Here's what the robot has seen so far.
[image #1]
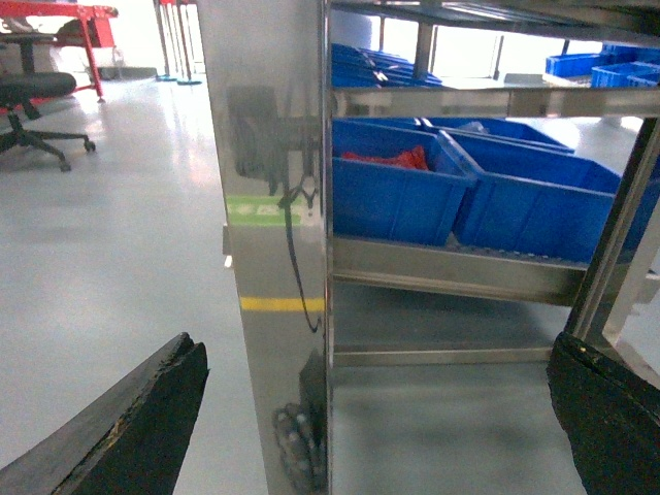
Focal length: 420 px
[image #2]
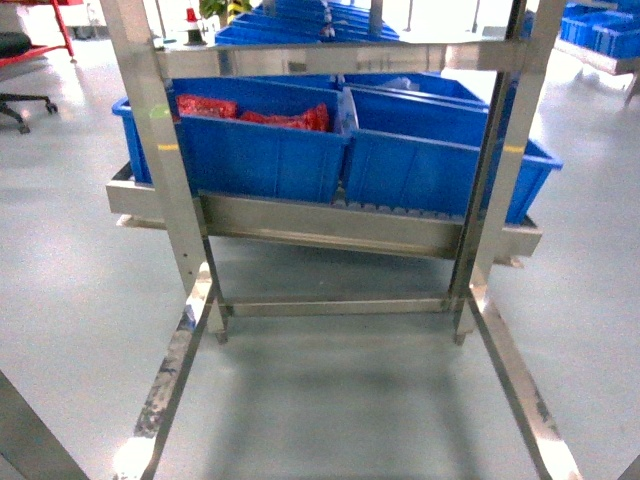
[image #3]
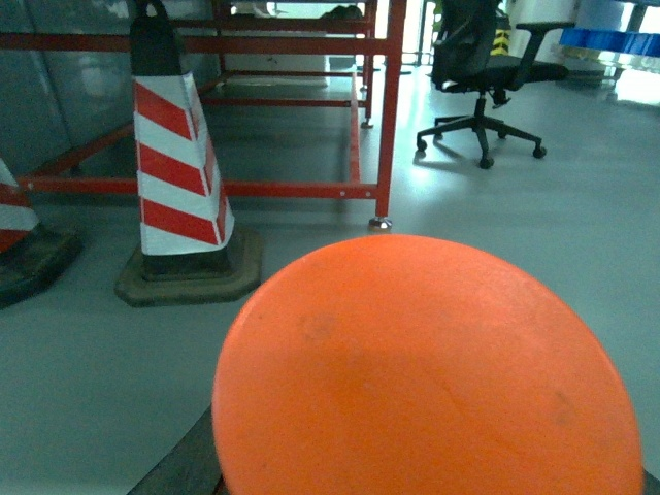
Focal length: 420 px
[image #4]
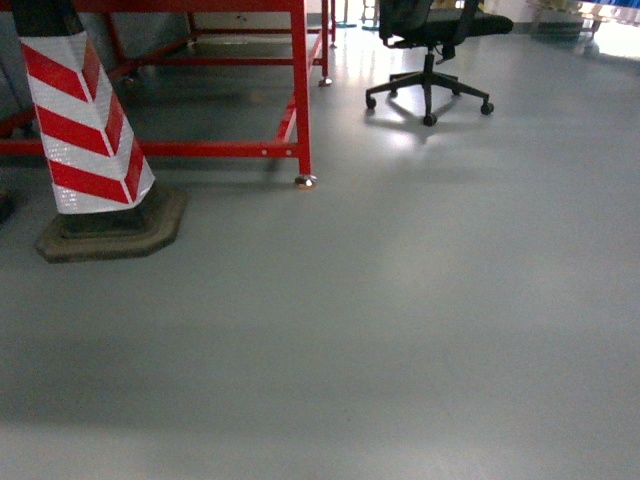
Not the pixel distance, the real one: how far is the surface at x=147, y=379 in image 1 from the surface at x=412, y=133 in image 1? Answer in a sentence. The surface at x=147, y=379 in image 1 and the surface at x=412, y=133 in image 1 sit about 111.0 centimetres from each other.
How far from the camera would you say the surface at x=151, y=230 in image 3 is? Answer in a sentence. Relative to the camera, the surface at x=151, y=230 in image 3 sits at a depth of 101.6 centimetres.
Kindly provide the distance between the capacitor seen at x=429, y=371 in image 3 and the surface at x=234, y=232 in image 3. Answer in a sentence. A straight line from the capacitor seen at x=429, y=371 in image 3 to the surface at x=234, y=232 in image 3 would be 117.4 centimetres long.
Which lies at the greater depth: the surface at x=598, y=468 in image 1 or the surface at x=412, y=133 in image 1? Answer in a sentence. Checking the surface at x=598, y=468 in image 1 against the surface at x=412, y=133 in image 1, the farther from the camera turns out to be the surface at x=412, y=133 in image 1.
